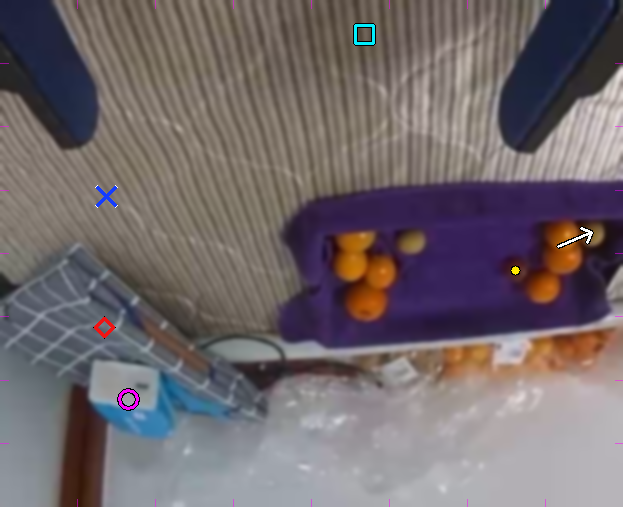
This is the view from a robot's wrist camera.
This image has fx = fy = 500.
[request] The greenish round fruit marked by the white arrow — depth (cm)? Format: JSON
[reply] {"estimate_cm": 43.9}
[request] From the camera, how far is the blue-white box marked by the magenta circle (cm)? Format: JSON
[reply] {"estimate_cm": 54.5}
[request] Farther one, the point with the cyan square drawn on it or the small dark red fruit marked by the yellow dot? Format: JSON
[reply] {"estimate": "small dark red fruit marked by the yellow dot"}
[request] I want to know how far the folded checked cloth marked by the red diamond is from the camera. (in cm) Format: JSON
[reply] {"estimate_cm": 47.3}
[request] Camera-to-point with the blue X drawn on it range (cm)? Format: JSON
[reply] {"estimate_cm": 40.8}
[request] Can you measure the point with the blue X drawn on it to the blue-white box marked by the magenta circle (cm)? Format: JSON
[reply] {"estimate_cm": 26.5}
